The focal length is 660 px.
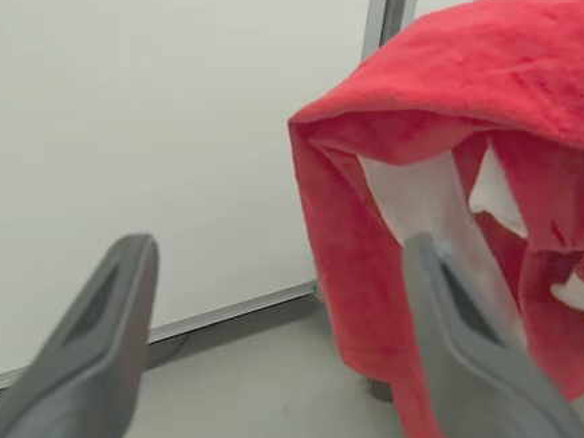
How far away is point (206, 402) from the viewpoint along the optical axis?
80.1 cm

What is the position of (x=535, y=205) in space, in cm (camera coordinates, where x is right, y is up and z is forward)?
(6.2, 0.3, 16.5)

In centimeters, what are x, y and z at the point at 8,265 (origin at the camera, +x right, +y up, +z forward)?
(-28.0, -4.6, 65.1)

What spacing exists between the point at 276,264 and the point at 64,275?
27.4 cm

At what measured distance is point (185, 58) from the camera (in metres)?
0.655

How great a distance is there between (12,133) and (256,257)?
1.113 feet

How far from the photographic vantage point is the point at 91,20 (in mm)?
588

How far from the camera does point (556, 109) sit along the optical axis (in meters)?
0.141

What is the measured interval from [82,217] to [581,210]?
0.586m

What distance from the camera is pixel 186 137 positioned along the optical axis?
0.697 meters

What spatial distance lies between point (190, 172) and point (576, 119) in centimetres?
60.5

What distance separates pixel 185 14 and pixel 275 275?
1.201 feet

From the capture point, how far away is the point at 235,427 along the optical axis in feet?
2.528

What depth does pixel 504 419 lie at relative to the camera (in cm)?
6.7

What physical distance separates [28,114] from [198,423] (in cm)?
40.1

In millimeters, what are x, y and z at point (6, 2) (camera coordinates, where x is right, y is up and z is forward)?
(-238, 182, 543)

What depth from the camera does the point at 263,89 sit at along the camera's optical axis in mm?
722

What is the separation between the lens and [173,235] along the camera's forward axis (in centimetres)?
74.1
